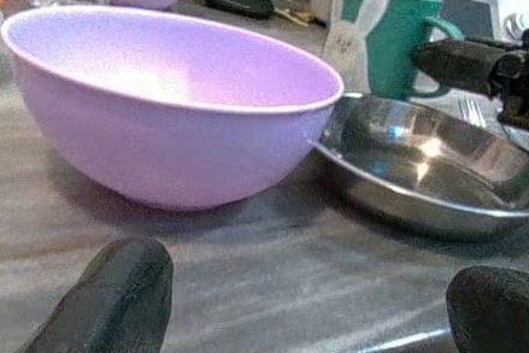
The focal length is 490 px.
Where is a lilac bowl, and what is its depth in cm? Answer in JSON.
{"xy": [164, 105], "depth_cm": 16.1}
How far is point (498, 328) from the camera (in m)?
0.086
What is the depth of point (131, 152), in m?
0.180
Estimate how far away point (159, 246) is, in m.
0.096
